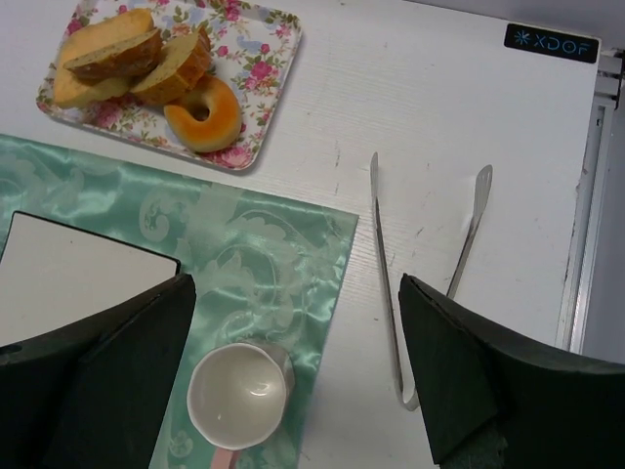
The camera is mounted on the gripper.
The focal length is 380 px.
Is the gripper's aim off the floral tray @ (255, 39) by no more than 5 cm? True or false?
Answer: false
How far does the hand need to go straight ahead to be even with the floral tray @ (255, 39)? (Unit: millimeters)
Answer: 422 mm
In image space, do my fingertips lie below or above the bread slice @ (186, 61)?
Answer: below
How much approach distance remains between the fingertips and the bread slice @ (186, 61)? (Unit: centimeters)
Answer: 30.9 cm
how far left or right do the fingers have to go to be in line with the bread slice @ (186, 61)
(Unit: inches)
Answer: 5.0 in left
